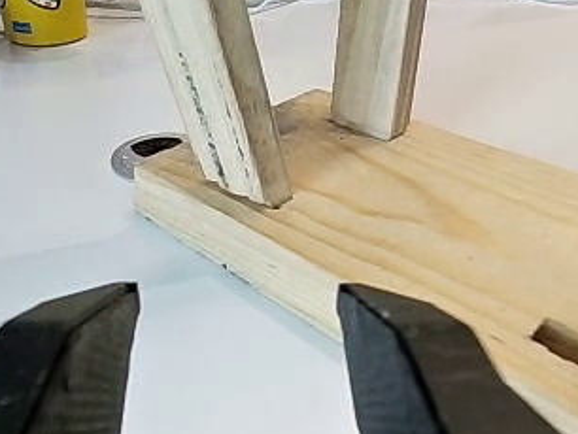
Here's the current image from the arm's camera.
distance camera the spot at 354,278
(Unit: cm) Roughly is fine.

Close to 19 cm.

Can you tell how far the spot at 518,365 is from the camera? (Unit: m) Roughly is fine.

The depth is 0.17 m.

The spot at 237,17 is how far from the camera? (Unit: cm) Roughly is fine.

19 cm, roughly.

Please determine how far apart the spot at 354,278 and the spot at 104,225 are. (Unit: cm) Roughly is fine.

My estimate is 12 cm.

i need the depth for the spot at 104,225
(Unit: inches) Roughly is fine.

10 in or so.

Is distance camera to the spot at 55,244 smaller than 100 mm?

nope

